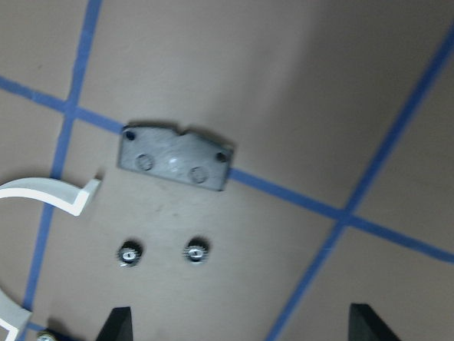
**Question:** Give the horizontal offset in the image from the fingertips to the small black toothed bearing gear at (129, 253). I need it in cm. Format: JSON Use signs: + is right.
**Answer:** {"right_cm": -9.3}

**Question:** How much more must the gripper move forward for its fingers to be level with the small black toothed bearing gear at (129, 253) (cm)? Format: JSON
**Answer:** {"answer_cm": 18.9}

